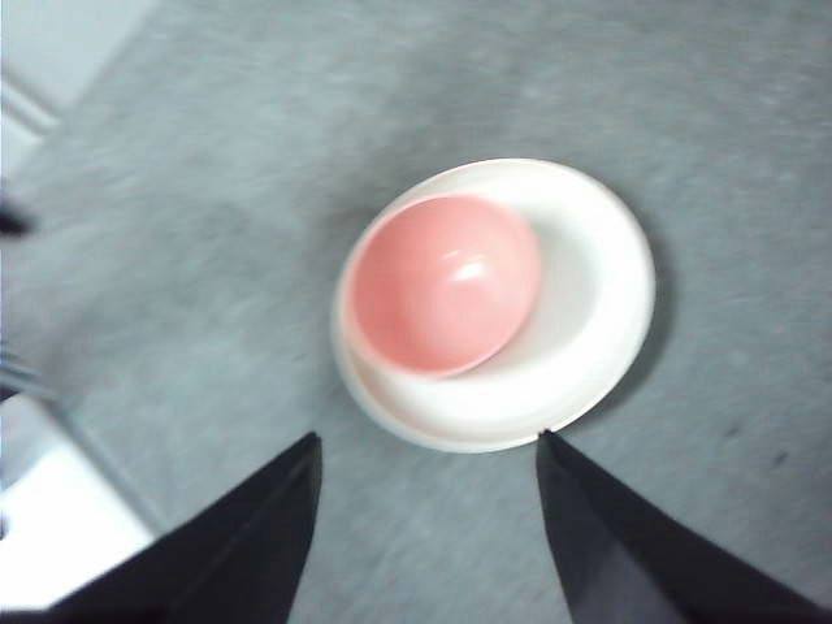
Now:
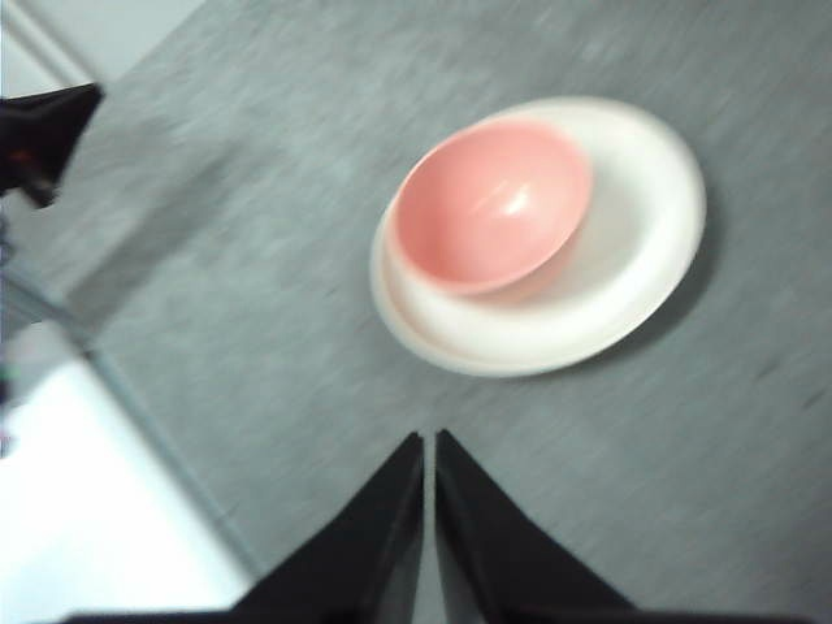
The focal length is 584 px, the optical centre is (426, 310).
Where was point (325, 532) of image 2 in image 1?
on the gripper
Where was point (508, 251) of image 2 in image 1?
[469, 312]
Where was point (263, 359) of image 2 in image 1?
[236, 433]
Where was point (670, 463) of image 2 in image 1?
hidden
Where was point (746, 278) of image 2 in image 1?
[701, 337]
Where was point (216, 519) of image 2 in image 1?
hidden
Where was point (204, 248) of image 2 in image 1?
[167, 312]
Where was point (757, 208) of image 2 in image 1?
[709, 260]
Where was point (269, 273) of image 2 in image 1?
[235, 338]
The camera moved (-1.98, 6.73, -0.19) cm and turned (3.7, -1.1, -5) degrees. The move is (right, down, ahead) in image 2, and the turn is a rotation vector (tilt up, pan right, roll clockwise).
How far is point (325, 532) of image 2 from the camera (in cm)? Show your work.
Same point in image 1: it moves with the camera, so can't triangulate
Depth ≈ 8.3 cm
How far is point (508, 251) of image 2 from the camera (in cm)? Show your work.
Same point in image 1: (469, 312)
Lens distortion: small
Corrected for the turn = (469, 312) rotated by (-3.7, 1.1, 5) degrees = (478, 354)
Disparity in y = 354 - 251 = 103 px
Pixels from centre = 354 - 310 = 44 px
Depth = (focal length * move down - pixels from centre * move ahead) / disparity = (584 * 6.73 - 44 * (-0.19)) / 103 = (3930.32 - (-8.36)) / 103 = 3938.68 / 103 = 38.2 cm
